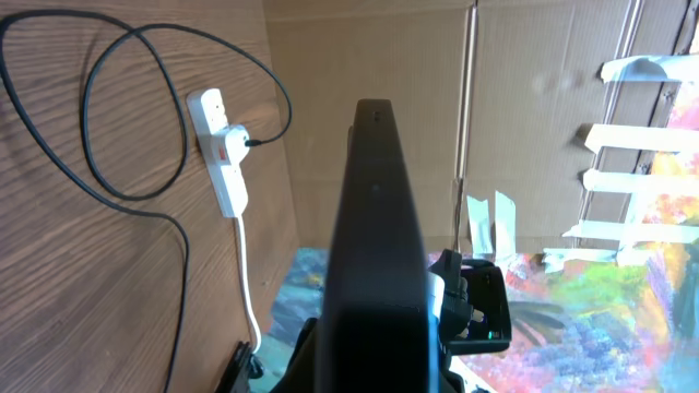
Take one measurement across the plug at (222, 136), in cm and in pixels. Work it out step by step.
Real size ≈ 20.1 cm
Opposite edges: (207, 90), (246, 207)
Size in pixels = √((246 − 207)² + (207 − 90)²) = 123 px
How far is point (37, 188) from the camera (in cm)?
28.5
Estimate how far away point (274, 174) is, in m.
0.821
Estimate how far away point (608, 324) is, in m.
1.023
